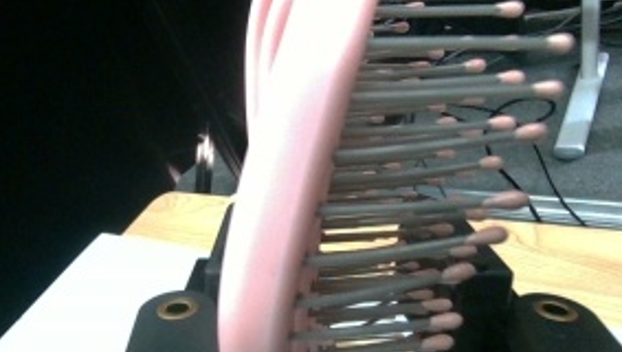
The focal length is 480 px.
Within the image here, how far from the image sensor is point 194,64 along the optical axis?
1.352 metres

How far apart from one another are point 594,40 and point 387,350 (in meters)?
1.607

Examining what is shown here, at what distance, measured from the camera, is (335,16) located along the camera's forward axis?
0.057 metres

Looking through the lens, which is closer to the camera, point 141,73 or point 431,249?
point 431,249

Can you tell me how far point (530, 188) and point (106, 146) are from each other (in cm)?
109.8

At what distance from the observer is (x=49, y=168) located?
3.636 feet

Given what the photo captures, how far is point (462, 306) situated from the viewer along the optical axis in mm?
75

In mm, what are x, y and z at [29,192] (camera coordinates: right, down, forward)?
(-649, 38, 1069)

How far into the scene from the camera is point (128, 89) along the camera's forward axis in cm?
128.8

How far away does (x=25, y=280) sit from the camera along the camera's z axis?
41.77 inches

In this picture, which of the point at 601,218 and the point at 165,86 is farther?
the point at 165,86

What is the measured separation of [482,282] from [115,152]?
1317mm

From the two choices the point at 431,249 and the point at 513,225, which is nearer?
the point at 431,249

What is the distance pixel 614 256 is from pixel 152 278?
38.0cm

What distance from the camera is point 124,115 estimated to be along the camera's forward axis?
1.284 m

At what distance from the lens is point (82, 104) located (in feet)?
3.859

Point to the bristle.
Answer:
[438,133]

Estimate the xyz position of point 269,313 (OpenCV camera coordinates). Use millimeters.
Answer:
(-5, 18, 60)
